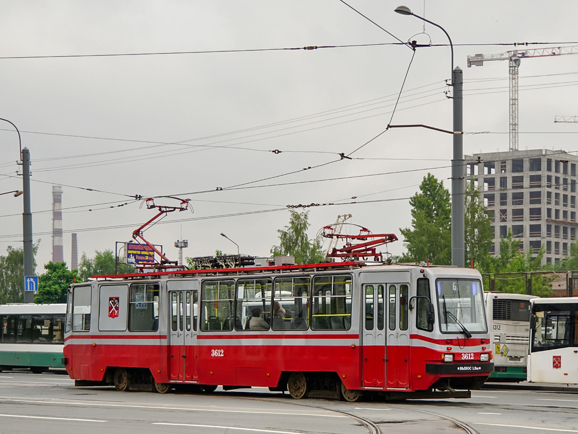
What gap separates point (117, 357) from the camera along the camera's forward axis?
22705mm

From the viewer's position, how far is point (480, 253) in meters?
59.7

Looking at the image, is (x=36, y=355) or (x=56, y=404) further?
(x=36, y=355)

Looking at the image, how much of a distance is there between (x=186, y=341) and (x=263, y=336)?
2473mm

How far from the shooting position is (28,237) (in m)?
32.1

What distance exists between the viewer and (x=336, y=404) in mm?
17558

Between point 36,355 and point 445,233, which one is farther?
point 445,233

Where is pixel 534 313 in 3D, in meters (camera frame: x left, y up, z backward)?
(-6.80, -2.67, -24.31)

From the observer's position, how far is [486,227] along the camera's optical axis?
5901 centimetres

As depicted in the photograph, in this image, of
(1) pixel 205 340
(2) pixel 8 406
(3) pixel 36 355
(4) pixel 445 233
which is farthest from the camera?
(4) pixel 445 233

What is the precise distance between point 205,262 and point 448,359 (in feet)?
24.3

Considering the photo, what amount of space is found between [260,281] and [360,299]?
9.27 ft

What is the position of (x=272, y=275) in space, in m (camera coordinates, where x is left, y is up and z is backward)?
(0.39, -1.34, -20.00)

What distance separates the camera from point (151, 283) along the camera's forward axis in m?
22.4

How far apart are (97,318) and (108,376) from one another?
156 cm

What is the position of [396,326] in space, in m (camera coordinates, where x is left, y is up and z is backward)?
(-2.19, -2.23, -17.87)

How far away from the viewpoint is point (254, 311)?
796 inches

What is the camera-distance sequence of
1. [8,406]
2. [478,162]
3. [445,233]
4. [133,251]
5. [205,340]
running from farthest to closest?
[133,251]
[445,233]
[478,162]
[205,340]
[8,406]

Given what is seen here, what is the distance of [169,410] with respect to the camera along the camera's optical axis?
16.3 meters

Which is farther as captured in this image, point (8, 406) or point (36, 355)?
point (36, 355)

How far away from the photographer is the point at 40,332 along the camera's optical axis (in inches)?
1311

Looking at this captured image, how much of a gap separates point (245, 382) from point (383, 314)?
401 cm

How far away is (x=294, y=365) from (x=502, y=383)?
12.5m
